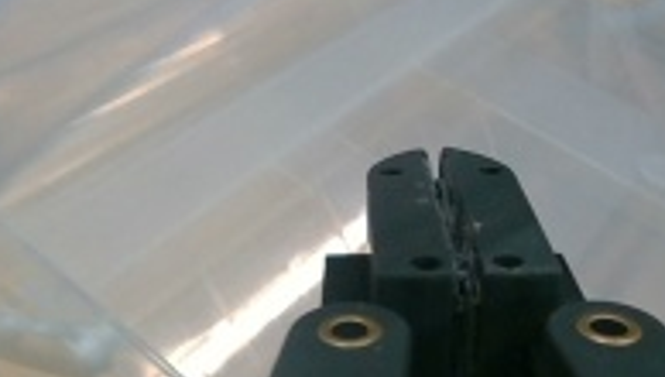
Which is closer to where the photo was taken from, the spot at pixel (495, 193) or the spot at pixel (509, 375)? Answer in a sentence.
That would be the spot at pixel (509, 375).
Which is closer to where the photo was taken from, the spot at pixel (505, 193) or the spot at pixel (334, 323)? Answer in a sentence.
That would be the spot at pixel (334, 323).
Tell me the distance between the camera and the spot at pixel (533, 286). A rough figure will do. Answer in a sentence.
It's about 8 cm away.
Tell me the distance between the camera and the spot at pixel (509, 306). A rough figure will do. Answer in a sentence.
Its depth is about 8 cm.
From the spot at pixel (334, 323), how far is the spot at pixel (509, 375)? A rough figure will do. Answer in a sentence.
The distance is about 2 cm.
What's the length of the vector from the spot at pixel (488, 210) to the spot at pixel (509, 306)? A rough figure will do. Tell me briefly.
2 cm
